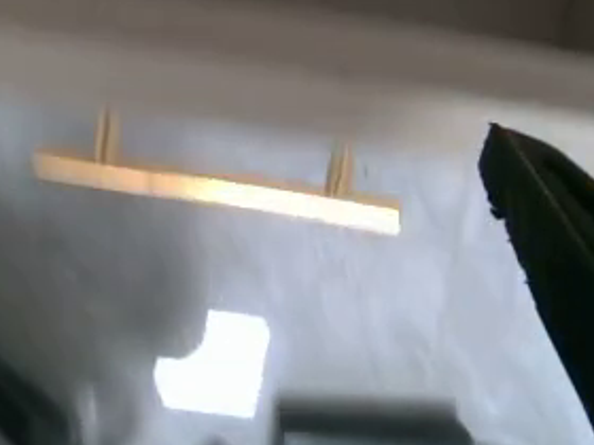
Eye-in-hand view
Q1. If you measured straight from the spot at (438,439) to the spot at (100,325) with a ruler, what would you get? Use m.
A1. 0.362 metres

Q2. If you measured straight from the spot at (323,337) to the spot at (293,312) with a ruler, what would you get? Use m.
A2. 0.042 metres

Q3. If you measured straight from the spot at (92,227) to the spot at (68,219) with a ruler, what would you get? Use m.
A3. 0.025 metres

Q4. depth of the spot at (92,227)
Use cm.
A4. 68.4 centimetres

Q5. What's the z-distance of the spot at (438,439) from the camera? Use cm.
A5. 75.6 centimetres

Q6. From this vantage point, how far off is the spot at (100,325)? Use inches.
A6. 27.8 inches

